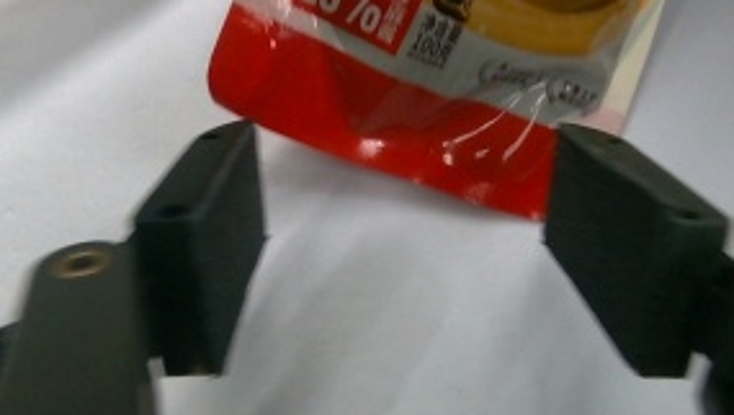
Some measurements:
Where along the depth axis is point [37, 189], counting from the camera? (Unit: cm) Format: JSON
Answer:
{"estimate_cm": 13.0}
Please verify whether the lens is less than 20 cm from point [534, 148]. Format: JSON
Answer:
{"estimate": true}
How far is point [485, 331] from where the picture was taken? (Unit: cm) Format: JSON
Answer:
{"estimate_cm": 12.3}
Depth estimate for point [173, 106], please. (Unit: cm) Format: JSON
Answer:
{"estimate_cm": 14.1}
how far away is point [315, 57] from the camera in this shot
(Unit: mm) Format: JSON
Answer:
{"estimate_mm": 122}
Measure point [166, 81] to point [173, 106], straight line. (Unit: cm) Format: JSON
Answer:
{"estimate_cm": 0.8}
